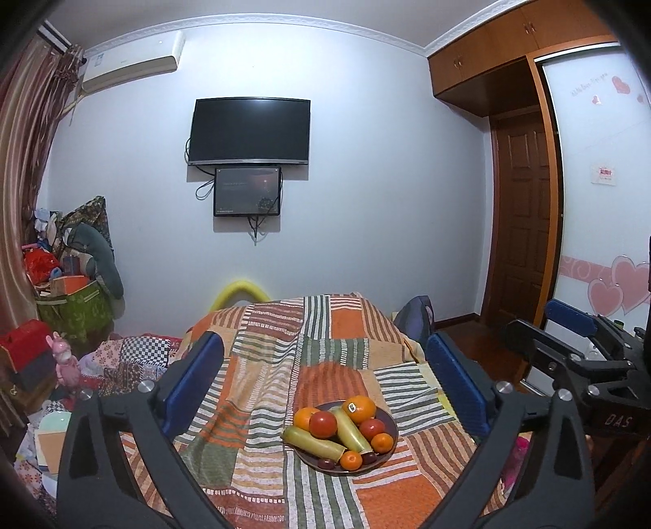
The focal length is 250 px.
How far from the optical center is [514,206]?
64.62 inches

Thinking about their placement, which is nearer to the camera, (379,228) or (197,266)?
(197,266)

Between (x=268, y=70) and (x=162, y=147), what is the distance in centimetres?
84.4

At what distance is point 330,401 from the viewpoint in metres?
0.486

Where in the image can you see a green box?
(77,313)

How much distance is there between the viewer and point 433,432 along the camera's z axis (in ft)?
1.193

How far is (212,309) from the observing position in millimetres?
1454

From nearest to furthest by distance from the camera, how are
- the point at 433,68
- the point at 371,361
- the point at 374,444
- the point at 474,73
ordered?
the point at 374,444 → the point at 371,361 → the point at 474,73 → the point at 433,68

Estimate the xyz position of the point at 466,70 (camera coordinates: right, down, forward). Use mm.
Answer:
(998, -1360, 1166)

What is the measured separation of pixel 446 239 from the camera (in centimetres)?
187.1

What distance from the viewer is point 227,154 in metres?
1.263

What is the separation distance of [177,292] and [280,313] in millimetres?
969

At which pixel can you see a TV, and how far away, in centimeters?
(250, 131), 127.3 centimeters

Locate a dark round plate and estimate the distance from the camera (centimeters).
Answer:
(389, 421), 39.7 centimeters

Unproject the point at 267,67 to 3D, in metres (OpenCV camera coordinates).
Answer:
(-0.391, -1.288, 1.251)

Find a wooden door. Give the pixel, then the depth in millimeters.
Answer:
(525, 216), 1534 millimeters

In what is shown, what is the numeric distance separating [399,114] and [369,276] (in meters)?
1.218

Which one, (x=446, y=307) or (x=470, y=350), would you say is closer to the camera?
(x=470, y=350)

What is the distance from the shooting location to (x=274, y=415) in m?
0.433

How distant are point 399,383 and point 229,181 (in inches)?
50.65

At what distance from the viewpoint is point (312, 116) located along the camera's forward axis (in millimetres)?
1410
